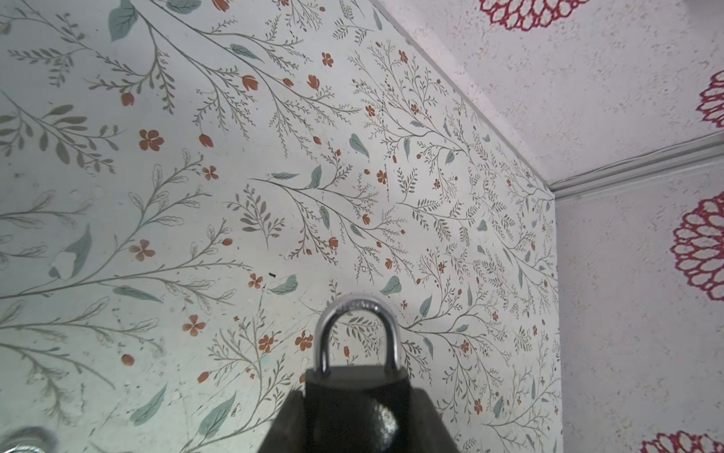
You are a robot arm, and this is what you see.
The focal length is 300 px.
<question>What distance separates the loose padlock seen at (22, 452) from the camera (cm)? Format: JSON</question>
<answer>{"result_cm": 16.0}</answer>
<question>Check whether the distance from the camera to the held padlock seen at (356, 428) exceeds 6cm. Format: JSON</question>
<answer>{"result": true}</answer>
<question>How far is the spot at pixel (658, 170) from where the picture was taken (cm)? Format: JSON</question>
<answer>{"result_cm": 59.9}</answer>
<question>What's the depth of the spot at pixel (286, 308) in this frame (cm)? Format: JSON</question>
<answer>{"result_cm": 26.7}</answer>
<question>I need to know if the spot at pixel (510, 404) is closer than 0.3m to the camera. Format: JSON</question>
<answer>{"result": false}</answer>
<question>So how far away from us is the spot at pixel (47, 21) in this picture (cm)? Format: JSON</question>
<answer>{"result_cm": 20.7}</answer>
